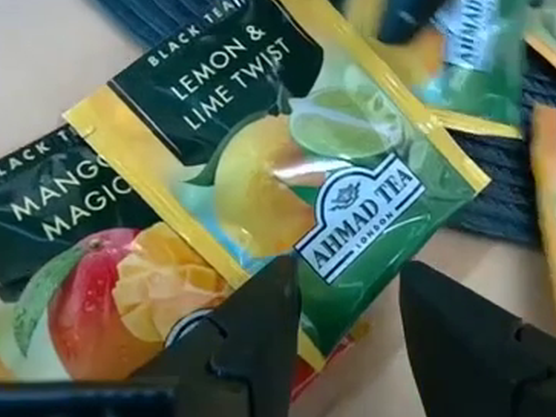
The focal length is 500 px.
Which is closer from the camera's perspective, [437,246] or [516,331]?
[516,331]

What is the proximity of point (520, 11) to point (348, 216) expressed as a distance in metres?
0.072

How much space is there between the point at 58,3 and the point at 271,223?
66mm

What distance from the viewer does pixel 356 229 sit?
10.5 centimetres

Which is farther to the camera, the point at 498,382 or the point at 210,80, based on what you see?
the point at 210,80

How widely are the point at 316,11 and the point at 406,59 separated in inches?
0.93

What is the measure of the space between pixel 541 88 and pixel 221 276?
9.4 cm

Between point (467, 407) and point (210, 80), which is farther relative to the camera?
point (210, 80)

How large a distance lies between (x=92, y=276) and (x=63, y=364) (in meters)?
0.016

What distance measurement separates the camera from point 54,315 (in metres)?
0.092

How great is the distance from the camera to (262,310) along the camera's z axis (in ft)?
0.259

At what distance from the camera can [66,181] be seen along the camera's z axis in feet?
0.317

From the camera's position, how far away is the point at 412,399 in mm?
104

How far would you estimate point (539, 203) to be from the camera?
0.116 metres

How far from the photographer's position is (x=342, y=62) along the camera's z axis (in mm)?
110

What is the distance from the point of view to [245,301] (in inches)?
3.26

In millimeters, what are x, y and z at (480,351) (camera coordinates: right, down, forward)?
(28, 20, 67)

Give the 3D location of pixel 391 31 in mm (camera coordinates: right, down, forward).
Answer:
(26, -40, 110)

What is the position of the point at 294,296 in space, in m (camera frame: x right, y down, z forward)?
(0.003, 0.016, 0.092)

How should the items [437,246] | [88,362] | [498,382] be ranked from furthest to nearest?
[437,246] → [88,362] → [498,382]

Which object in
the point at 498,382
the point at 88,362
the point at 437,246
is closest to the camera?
the point at 498,382

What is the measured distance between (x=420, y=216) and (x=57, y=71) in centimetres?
8.3

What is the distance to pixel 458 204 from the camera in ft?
0.357
